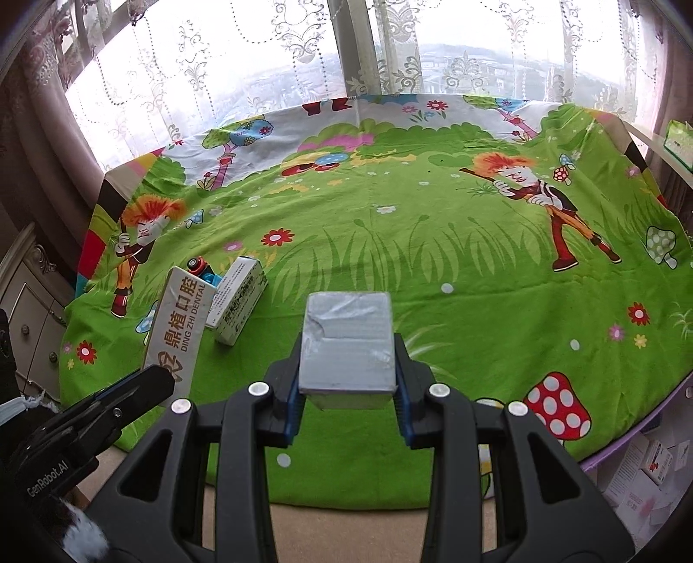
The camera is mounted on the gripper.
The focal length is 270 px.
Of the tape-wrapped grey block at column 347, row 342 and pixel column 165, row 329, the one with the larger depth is pixel column 165, row 329.
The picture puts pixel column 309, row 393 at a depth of 8 centimeters.
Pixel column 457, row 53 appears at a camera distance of 39 centimeters.
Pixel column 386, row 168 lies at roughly 36 centimeters from the camera.
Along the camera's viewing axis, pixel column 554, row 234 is 23 centimeters out.
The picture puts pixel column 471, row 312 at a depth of 19 centimeters.
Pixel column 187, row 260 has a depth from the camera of 29 centimeters.
